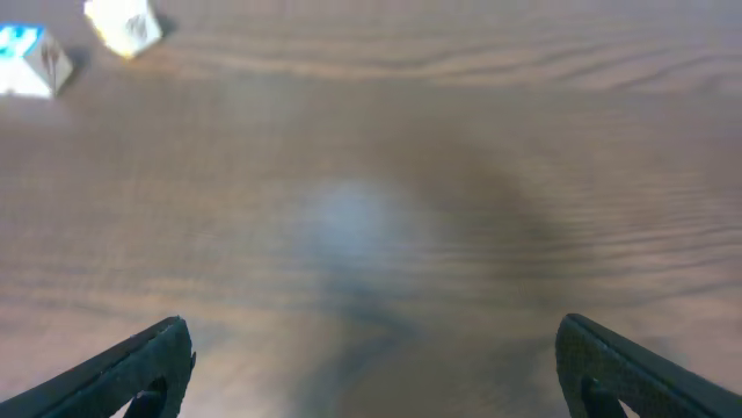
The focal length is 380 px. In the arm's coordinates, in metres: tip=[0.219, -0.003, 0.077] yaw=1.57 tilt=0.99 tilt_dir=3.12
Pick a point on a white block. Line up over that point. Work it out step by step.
White block: at (35, 62)
Spot straight below the gripper: (361, 389)
Error right in the image ≈ -0.211 m
Error up in the image ≈ 0.183 m
Image right, in the arm's axes = (cos(yaw), sin(yaw)) = (cos(1.57), sin(1.57)) = (0.001, 1.000)
Image up, in the arm's axes = (-sin(yaw), cos(yaw)) = (-1.000, 0.001)
Move = error right * image right + error up * image up = -0.211 * (0.001, 1.000) + 0.183 * (-1.000, 0.001) = (-0.183, -0.211) m
New position = tip + move = (0.219, -0.003) + (-0.183, -0.211) = (0.036, -0.214) m
Distance to move = sqrt((-0.183)^2 + (-0.211)^2) = 0.279 m
Lined up before the move (within 0.02 m)? 0.279 >= 0.02, so no
